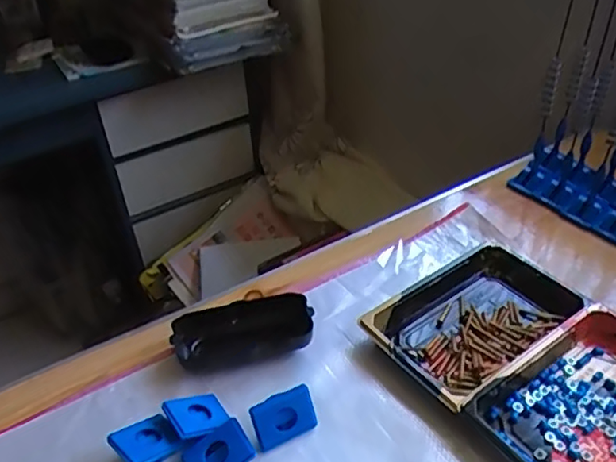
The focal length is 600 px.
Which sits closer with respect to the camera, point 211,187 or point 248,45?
point 248,45

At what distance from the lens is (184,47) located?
1068 millimetres

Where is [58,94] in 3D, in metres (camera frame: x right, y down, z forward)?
(-0.438, -0.239, 1.048)

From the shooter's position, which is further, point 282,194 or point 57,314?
point 57,314

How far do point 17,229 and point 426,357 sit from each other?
49.78 inches

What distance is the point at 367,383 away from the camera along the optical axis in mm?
455

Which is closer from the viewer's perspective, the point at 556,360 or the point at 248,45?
the point at 556,360

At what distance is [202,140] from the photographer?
1283mm

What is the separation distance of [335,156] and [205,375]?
3.007ft

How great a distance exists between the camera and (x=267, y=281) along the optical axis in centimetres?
56.0

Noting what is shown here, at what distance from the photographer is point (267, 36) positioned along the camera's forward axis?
112.6 cm

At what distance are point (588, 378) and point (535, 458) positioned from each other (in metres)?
0.086

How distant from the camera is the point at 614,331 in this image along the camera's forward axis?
0.471 m

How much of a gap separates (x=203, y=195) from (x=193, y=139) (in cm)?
13.1

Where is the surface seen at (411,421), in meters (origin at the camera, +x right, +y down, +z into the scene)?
(0.074, 0.137, 0.429)

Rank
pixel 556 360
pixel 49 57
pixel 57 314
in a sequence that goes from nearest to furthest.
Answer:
pixel 556 360, pixel 49 57, pixel 57 314

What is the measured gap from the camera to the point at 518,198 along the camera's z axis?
64.8 centimetres

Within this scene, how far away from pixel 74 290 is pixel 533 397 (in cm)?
151.2

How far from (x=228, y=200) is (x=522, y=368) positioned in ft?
3.175

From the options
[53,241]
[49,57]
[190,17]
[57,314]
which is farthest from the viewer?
[57,314]

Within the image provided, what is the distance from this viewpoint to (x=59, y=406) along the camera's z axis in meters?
0.457

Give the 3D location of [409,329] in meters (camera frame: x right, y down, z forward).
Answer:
(0.085, 0.082, 0.502)

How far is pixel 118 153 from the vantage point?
1167 millimetres
